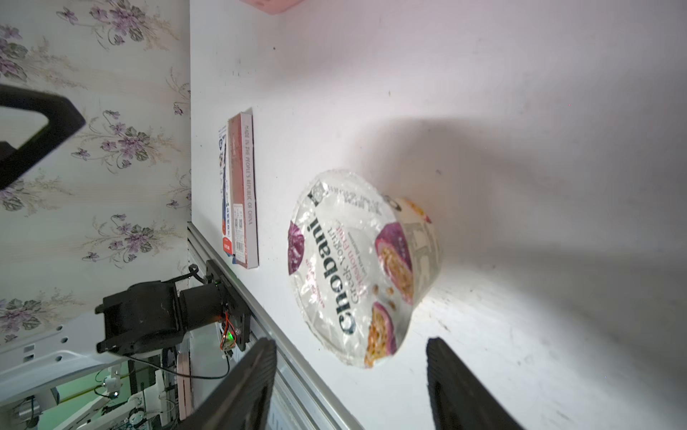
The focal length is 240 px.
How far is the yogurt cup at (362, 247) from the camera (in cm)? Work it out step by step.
Real size ≈ 7.3 cm
Endpoints: (316, 336), (389, 196)
Size in pixels = √((389 − 316)² + (336 − 196)²) = 158 px
Distance = focal length × real size ÷ size in pixels = 240 × 7.3 ÷ 158 = 11.1 cm
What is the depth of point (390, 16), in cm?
15.6
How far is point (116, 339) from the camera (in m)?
0.32
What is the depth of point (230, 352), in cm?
42.3
